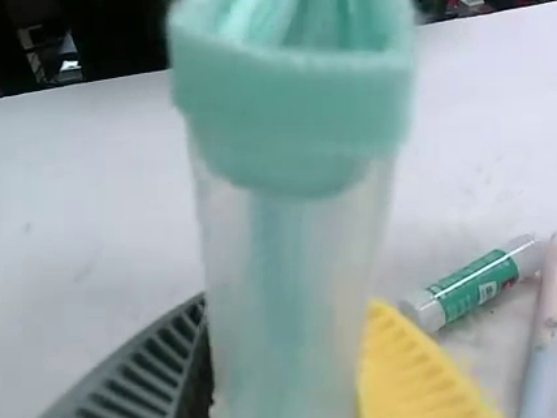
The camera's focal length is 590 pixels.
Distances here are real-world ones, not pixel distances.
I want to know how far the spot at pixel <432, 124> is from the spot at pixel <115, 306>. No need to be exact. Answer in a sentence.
I get 241 mm.

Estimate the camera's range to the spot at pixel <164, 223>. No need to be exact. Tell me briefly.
347 mm or so.

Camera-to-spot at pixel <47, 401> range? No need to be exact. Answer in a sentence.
It's roughly 271 mm from the lens.

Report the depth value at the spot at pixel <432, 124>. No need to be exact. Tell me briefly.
404 mm, roughly.

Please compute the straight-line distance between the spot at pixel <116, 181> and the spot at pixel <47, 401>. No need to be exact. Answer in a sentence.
The distance is about 147 mm.

